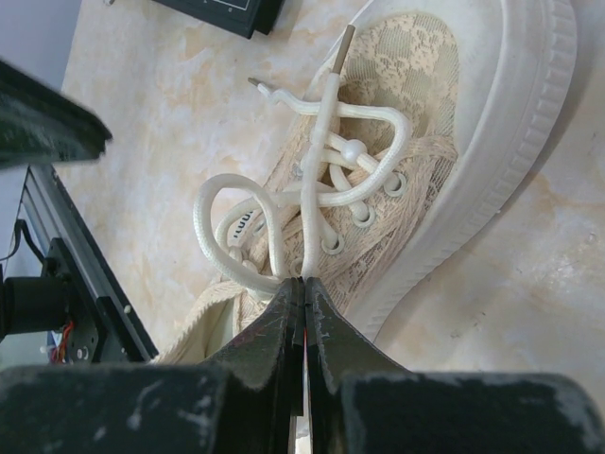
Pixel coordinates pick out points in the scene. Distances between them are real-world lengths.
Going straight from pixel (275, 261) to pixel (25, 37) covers 0.641 m.
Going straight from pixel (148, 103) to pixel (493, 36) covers 0.347 m.
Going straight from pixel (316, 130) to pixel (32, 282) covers 0.429 m.
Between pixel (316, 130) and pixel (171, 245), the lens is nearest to pixel (316, 130).
